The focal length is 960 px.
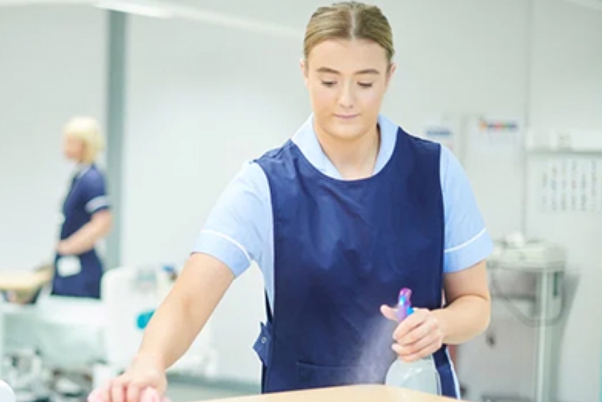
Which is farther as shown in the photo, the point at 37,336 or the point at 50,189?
the point at 50,189

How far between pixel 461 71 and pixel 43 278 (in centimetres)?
230

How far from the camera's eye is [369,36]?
1410 millimetres

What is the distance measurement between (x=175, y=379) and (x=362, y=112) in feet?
13.6

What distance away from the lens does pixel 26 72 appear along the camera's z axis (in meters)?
5.45

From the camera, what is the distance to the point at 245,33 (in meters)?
5.12

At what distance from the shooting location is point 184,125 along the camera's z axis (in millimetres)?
5287

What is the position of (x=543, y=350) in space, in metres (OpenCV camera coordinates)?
(1.18, 0.73, 4.68)

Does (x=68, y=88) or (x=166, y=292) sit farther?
(x=68, y=88)

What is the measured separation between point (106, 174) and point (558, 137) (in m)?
2.45

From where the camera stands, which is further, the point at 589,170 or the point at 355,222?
the point at 589,170

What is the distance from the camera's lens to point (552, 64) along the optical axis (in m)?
4.73

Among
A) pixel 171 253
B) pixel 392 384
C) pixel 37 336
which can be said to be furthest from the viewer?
pixel 171 253

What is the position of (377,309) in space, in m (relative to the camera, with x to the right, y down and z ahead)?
(0.12, 0.17, 1.46)

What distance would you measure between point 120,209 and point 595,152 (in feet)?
8.48

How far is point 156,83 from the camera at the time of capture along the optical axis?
533 centimetres

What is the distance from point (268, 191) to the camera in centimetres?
144

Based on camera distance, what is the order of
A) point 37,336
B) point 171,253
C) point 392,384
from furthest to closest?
1. point 171,253
2. point 37,336
3. point 392,384

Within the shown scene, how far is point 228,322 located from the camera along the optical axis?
17.0ft

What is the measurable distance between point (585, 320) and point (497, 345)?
1.47ft

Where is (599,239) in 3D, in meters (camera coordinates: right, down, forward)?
(1.46, 0.19, 4.70)

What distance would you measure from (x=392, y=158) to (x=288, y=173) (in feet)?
0.55

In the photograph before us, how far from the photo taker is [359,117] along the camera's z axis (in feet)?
4.67
